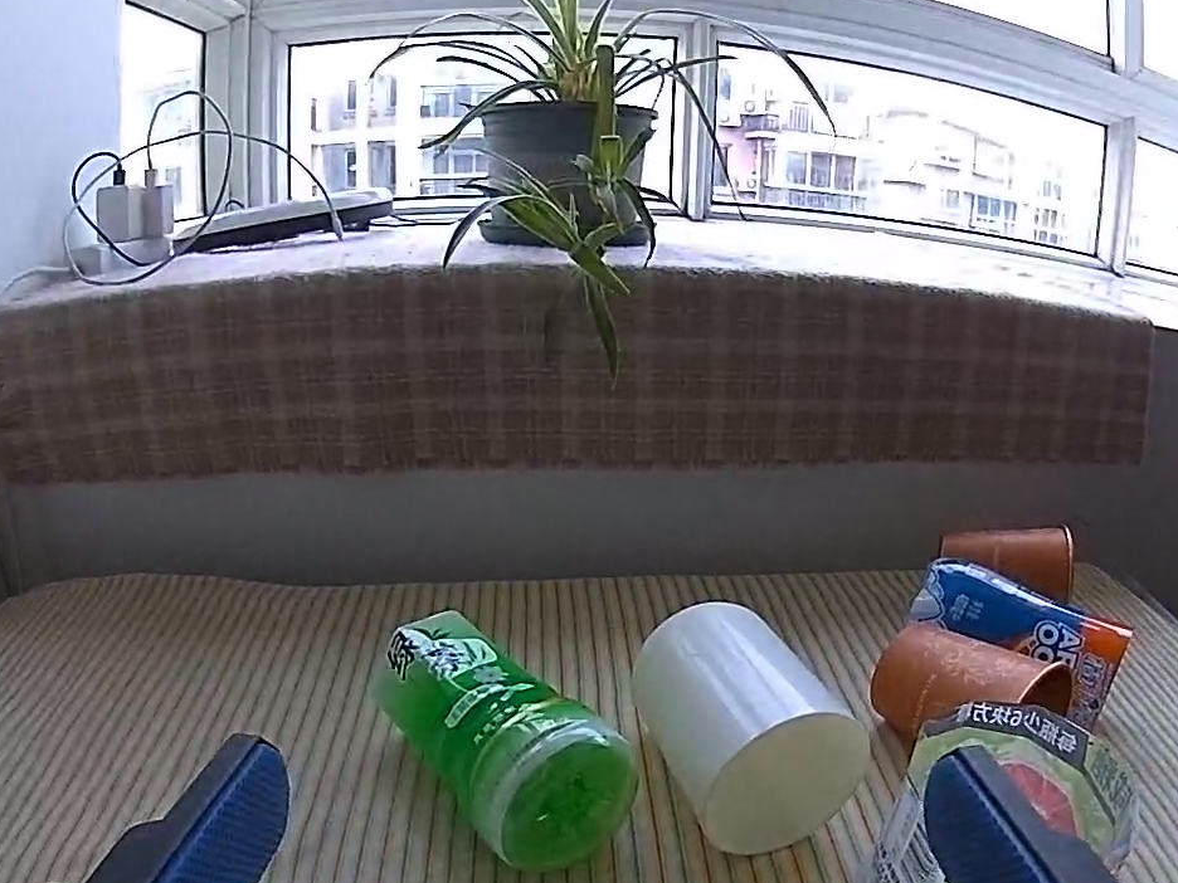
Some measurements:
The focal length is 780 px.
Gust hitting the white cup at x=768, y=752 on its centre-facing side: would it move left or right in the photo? Right
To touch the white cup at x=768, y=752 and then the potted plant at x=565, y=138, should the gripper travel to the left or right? Left
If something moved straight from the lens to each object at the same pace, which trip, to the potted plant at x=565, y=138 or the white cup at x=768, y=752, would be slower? The potted plant
